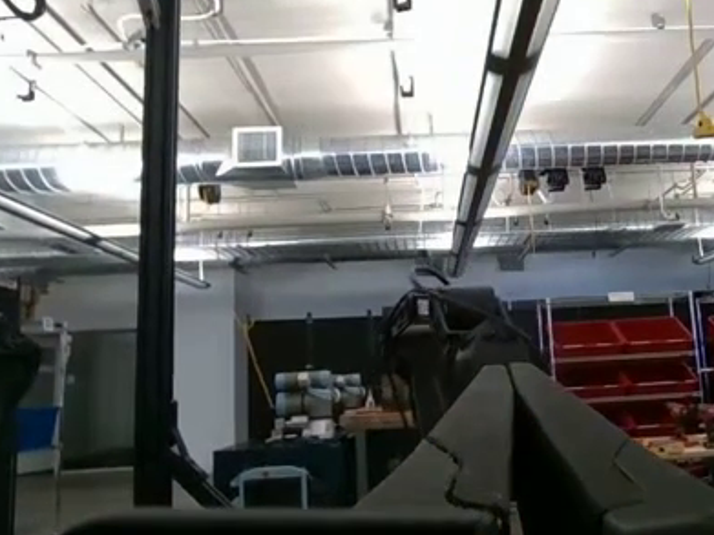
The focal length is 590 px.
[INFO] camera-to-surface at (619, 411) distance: 387 cm.
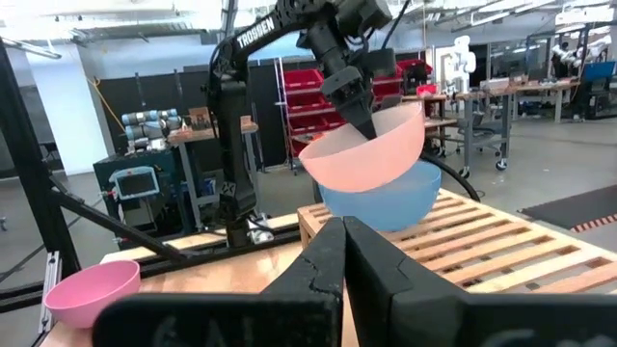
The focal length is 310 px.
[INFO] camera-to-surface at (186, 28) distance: 460 cm.
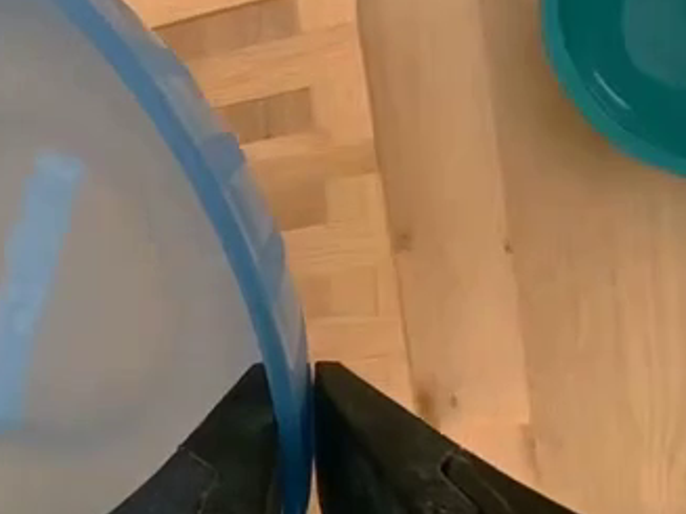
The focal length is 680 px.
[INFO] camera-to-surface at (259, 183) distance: 20 cm.
